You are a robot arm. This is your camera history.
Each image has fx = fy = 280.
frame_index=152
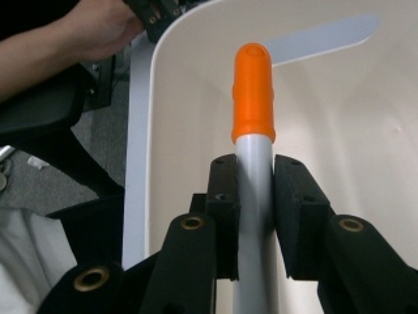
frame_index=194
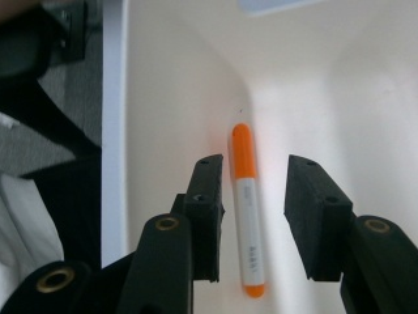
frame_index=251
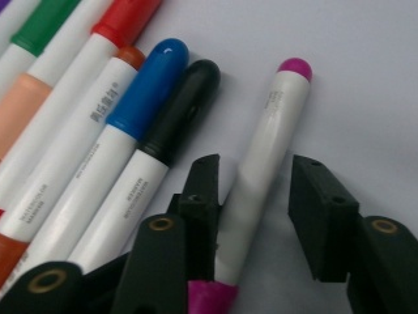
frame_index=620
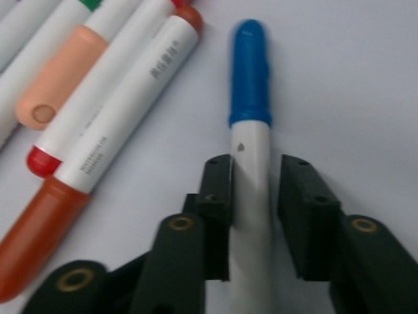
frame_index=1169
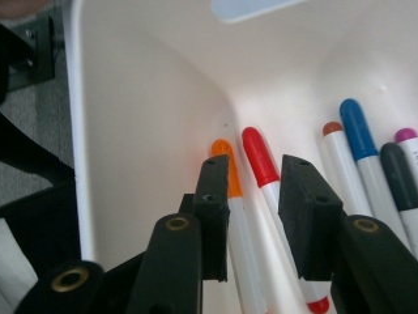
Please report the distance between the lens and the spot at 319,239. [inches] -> 2.9 in.
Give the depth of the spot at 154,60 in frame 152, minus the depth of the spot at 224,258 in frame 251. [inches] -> 1.9 in.
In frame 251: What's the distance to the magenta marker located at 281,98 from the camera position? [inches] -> 4.6 in.
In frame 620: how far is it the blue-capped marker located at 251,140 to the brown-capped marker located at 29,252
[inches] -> 3.5 in.
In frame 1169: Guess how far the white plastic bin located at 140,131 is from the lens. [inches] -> 5.1 in.
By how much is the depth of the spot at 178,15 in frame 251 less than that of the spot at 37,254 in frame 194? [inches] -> 8.2 in.
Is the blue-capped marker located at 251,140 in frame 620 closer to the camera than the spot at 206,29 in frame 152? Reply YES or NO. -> YES.
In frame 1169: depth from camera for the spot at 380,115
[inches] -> 8.1 in.
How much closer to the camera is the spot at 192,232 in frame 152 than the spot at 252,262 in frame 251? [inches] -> 1.8 in.
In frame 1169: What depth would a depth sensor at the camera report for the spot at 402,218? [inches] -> 6.9 in.
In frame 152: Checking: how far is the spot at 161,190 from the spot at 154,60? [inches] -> 2.7 in.
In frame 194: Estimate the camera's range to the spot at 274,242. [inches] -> 8.7 in.
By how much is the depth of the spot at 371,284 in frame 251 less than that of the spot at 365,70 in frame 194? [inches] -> 6.4 in.
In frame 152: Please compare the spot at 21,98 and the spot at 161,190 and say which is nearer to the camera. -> The spot at 161,190.
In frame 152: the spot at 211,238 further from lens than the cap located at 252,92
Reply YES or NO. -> NO.
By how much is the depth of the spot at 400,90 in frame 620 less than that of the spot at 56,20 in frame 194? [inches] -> 46.4 in.
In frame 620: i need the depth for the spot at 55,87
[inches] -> 4.7 in.
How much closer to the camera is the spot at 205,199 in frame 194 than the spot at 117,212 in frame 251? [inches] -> 1.2 in.
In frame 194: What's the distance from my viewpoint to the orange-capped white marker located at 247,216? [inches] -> 8.5 in.
